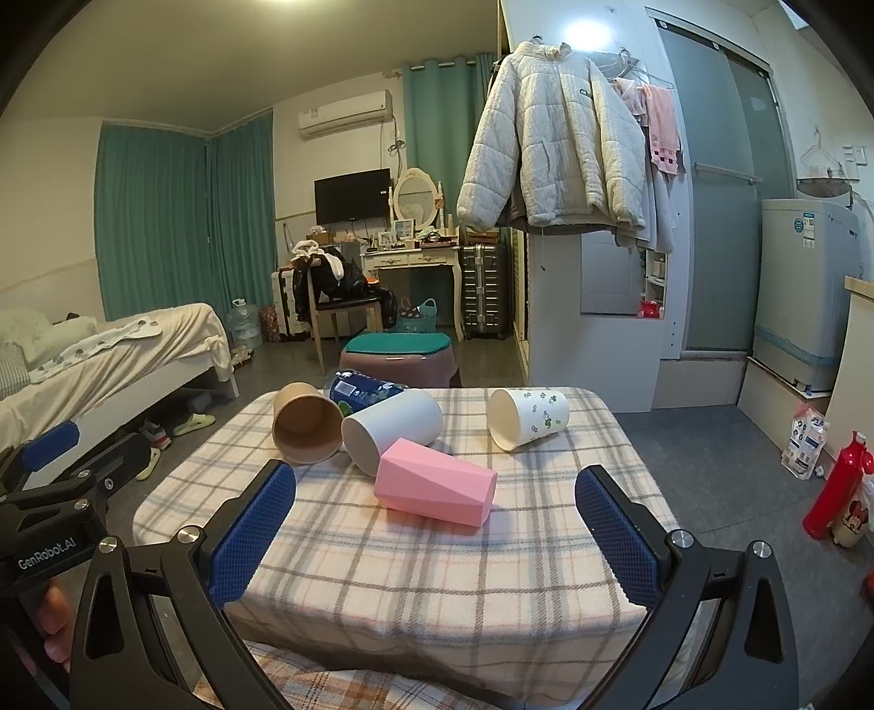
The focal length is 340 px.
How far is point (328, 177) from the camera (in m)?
2.678
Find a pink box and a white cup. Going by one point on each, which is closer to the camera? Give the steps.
Pink box: pixel (417, 479), depth ≈ 27.0 cm
White cup: pixel (520, 418), depth ≈ 35.0 cm
Depths: 27.0 < 35.0
Answer: pink box
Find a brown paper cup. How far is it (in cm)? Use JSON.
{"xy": [307, 420], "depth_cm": 44.2}
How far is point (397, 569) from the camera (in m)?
0.234
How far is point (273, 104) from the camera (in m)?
2.450
